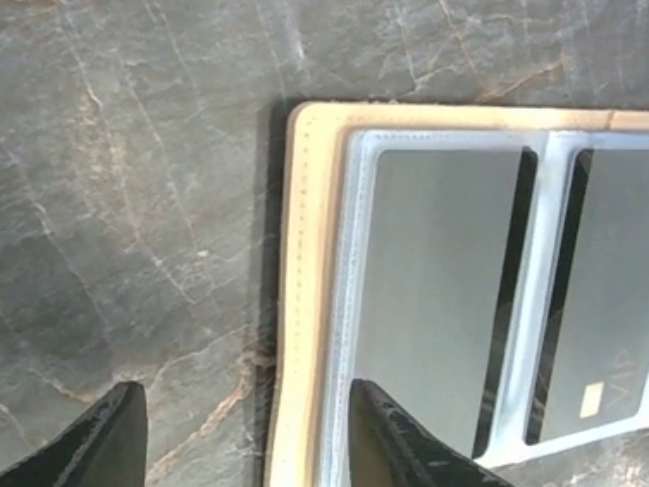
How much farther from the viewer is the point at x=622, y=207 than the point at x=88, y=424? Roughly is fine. Approximately 105 millimeters.
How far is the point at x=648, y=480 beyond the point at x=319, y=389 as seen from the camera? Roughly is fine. The gap is 105 millimeters.
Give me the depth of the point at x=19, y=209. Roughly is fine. Somewhere near 135 millimeters.
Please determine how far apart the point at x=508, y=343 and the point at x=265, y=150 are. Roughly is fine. roughly 89 millimeters
